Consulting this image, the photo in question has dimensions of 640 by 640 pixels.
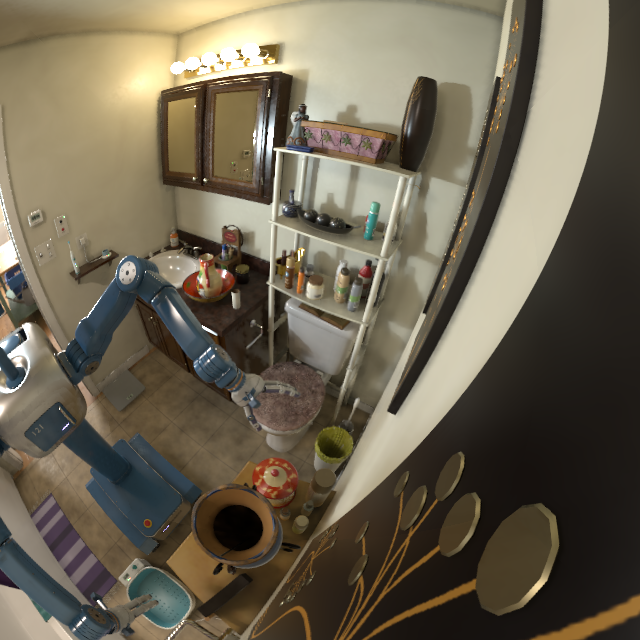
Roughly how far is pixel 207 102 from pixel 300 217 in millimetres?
886

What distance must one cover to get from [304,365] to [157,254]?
53.44 inches

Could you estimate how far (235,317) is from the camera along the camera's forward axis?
138.9 centimetres

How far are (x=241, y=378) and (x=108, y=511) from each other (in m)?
1.36

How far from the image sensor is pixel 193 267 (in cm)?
173.4

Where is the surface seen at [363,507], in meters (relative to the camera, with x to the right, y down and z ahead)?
(0.026, 0.111, 0.139)

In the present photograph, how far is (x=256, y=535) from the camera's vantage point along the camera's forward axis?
1.915 feet

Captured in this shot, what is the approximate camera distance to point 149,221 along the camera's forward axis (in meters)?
1.66

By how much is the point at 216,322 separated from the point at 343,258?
0.72 metres

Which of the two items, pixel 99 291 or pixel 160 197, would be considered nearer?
pixel 99 291

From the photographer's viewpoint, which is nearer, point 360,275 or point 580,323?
point 580,323

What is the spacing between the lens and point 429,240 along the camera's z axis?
1.15 m

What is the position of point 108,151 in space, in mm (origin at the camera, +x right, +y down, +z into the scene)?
(-1263, -1006, 1117)

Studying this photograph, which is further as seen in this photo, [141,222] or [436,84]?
[141,222]

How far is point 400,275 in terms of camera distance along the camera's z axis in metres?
1.31

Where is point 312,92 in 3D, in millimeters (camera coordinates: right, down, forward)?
(-34, -1042, 986)

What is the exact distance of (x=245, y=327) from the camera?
1.53 metres

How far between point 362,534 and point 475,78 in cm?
129.6

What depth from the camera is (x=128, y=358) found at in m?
1.93

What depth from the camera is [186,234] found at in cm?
188.9

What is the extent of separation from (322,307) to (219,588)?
1193mm

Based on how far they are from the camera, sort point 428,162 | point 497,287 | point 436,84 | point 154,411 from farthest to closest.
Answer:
point 154,411 → point 428,162 → point 436,84 → point 497,287

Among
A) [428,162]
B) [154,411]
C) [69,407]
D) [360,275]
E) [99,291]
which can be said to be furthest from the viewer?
[154,411]
